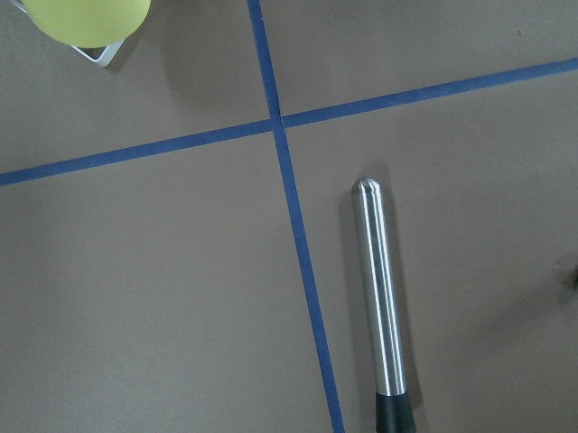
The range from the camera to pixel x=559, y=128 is 13 inches.
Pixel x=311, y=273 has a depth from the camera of 14 inches.
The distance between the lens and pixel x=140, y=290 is 14 inches.
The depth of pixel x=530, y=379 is 14 inches.
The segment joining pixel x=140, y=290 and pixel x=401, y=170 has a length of 9 inches.
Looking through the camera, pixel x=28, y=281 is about 14 inches away.
